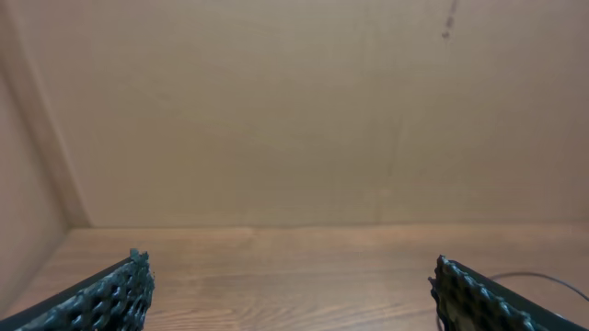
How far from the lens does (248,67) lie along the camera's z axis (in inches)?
24.78

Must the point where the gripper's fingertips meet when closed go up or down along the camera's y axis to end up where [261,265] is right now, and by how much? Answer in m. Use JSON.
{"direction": "down", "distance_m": 0.212}

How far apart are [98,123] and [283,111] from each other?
424 millimetres

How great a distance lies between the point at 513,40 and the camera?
632mm

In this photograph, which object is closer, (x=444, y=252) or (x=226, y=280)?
(x=226, y=280)

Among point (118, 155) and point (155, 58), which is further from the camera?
point (118, 155)

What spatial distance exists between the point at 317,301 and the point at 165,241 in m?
0.426

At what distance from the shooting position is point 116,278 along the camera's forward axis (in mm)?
78

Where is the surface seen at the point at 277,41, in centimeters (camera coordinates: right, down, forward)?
(-3.6, -25.3, 60.7)

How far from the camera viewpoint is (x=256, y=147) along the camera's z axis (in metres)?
0.728

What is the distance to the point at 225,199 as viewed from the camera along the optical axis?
803 millimetres

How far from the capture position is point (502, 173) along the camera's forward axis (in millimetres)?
816

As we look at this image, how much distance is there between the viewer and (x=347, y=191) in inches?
32.09

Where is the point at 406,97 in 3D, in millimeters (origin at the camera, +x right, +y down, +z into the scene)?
(255, -158, 685)

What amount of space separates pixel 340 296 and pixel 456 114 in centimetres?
50.9

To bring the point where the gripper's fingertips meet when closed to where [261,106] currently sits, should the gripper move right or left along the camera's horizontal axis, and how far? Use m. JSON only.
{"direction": "left", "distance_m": 0.075}

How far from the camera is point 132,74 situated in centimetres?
62.5

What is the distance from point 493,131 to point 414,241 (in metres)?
0.349

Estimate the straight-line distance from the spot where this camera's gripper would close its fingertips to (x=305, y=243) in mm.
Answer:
734

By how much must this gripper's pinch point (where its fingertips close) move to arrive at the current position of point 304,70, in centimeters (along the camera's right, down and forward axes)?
(2.0, -23.8, 54.4)

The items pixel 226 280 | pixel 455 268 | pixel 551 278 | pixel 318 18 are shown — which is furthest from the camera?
pixel 551 278

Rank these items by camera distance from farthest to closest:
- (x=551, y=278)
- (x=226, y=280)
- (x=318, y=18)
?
1. (x=551, y=278)
2. (x=226, y=280)
3. (x=318, y=18)

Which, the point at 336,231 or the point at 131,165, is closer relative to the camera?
the point at 131,165

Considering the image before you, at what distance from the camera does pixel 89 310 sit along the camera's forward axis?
6.9 centimetres

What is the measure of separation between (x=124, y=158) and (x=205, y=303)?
15.54 inches

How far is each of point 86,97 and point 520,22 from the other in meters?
0.934

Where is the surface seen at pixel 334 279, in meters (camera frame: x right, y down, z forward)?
(0.094, 0.271, 0.715)
